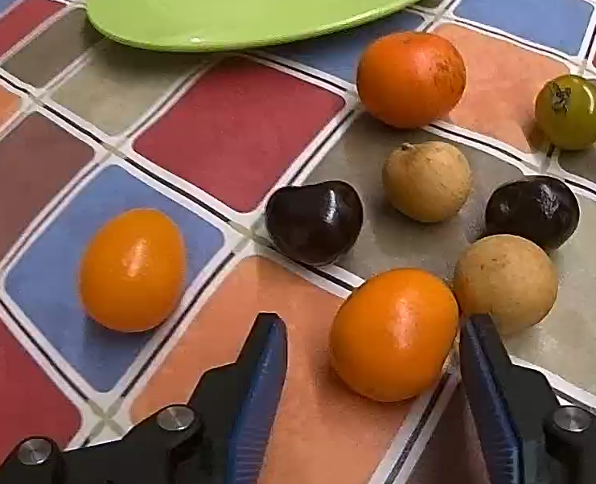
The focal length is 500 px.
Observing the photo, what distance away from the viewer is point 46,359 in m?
0.14

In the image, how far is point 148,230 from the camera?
140 millimetres

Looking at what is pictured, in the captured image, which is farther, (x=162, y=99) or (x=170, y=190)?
(x=162, y=99)

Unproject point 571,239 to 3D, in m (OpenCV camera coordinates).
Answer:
(0.089, 0.001, 0.144)

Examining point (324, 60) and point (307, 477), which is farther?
point (324, 60)

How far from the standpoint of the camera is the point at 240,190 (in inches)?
6.83

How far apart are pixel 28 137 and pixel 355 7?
0.17 meters

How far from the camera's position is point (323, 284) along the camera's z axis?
0.489 ft

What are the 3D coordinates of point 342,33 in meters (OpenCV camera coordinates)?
(0.019, -0.099, 0.219)

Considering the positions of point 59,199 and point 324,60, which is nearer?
point 59,199

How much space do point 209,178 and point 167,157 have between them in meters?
0.02

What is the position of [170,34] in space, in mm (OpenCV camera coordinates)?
(-61, -92, 207)

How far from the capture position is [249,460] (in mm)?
86

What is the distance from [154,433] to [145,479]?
0.01 m

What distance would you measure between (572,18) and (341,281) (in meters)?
0.20

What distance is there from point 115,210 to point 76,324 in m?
0.05

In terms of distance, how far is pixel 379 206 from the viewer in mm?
162

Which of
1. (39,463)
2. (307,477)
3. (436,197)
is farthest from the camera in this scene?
(436,197)

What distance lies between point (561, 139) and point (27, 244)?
204 millimetres

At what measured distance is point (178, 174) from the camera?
0.18m

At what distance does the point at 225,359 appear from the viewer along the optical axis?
0.14 m

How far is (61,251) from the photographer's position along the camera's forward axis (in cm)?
16.9

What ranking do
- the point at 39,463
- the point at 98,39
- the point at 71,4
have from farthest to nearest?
the point at 71,4 → the point at 98,39 → the point at 39,463
